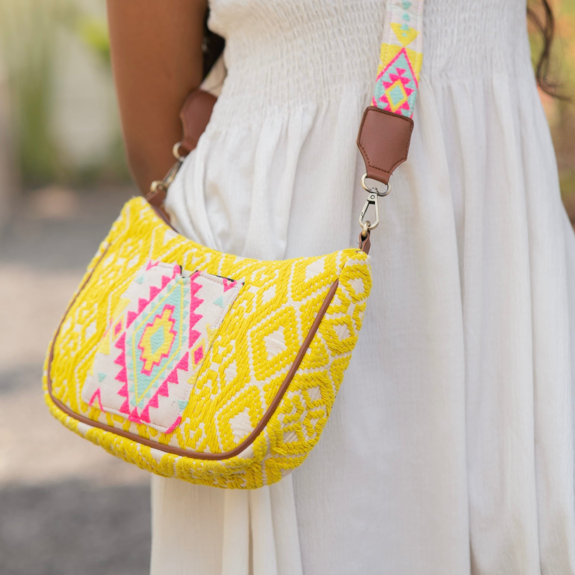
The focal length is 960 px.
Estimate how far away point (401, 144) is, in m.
0.744
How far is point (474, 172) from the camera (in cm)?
78.4
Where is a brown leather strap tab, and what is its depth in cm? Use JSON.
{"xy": [383, 142], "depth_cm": 74.2}
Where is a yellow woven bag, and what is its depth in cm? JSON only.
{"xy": [223, 328], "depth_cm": 72.7}
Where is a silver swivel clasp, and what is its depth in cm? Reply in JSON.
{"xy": [370, 202], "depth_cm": 73.7}
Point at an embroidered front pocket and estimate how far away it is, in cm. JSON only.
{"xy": [157, 344], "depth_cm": 75.4}
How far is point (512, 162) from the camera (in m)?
0.789
